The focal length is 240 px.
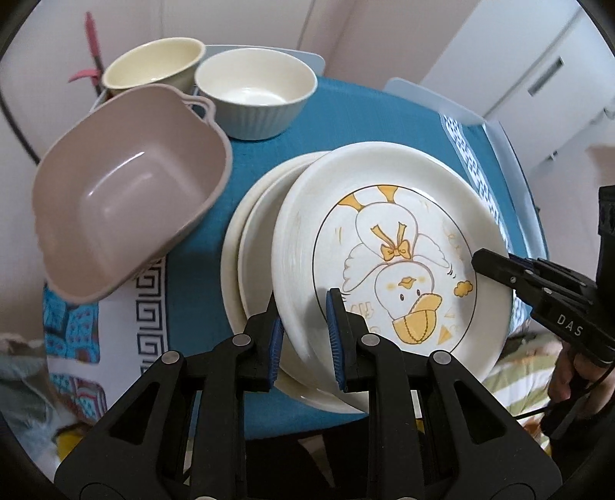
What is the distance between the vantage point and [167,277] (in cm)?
14.7

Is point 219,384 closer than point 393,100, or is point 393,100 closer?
point 219,384

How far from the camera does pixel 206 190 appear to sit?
6.61 inches

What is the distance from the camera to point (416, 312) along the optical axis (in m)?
0.154

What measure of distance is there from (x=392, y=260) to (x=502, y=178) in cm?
40.4

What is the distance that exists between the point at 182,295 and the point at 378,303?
13.5cm

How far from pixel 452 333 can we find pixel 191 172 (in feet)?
0.832

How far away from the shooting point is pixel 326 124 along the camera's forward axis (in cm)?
24.8

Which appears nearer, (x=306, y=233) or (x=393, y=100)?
(x=306, y=233)

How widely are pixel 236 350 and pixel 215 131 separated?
0.135 m

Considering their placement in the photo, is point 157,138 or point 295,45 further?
point 295,45

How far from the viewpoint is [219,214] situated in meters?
0.175

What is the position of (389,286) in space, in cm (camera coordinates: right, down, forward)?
(5.6, 3.1, 15.2)

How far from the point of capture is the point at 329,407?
12.4 cm

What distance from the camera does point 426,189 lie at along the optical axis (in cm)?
16.5

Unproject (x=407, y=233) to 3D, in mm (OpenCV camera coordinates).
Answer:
(74, -6, 164)

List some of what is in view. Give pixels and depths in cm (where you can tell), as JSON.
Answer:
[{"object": "yellow duck drawing", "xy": [392, 269], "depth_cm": 15.6}, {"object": "cream bowl", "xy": [153, 65]}, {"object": "grey ribbed bowl", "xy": [253, 95], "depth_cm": 22.0}]

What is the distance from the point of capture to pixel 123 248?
14.1 centimetres
